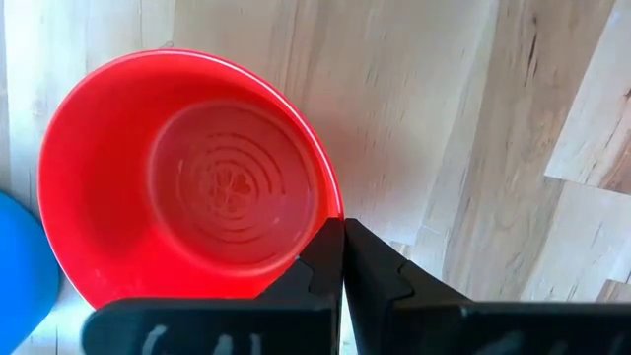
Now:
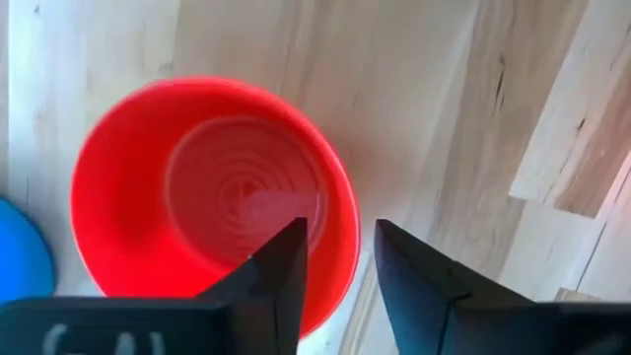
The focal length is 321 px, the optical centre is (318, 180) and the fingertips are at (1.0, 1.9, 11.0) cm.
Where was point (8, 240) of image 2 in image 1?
[10, 236]
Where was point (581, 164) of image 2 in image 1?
[629, 137]
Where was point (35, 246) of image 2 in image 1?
[40, 245]
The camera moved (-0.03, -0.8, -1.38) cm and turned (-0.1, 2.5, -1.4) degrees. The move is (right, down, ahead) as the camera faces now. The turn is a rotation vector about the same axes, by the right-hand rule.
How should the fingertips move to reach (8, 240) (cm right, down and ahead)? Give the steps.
In image 1: (10, 236)
Lens distortion: small
Corrected for the turn = (10, 236) rotated by (0.1, -2.5, 1.4) degrees = (-19, 230)
Disparity in x = -19 - 8 = -27 px
Pixels from centre = -19 - 318 = -337 px
Depth = (focal length * move right - pixels from centre * move ahead) / disparity = (321 * (-0.03) - (-337) * (-1.38)) / (-27) = (-9.63 - 465.06) / (-27) = -474.69 / (-27) = 17.6 cm
Right of the camera: about -17.2 cm
Down from the camera: about 3.3 cm
Offset = (right, down, depth) - fingertips = (-17.2, 3.3, 17.6) - (1.0, 1.9, 11.0) = (-18.2, 1.4, 6.6) cm
Between the fingers? no
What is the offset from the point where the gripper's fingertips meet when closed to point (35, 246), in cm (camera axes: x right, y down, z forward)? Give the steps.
In image 1: (40, 245)
Lens distortion: small
Corrected for the turn = (40, 245) rotated by (0.1, -2.5, 1.4) degrees = (13, 240)
Disparity in x = 13 - 35 = -22 px
Pixels from centre = 13 - 318 = -305 px
Depth = (focal length * move right - pixels from centre * move ahead) / disparity = (321 * (-0.03) - (-305) * (-1.38)) / (-22) = (-9.63 - 420.9) / (-22) = -430.53 / (-22) = 19.6 cm
Right of the camera: about -17.6 cm
Down from the camera: about 4.1 cm
Offset = (right, down, depth) - fingertips = (-17.6, 4.1, 19.6) - (1.0, 1.9, 11.0) = (-18.6, 2.2, 8.6) cm
Between the fingers? no
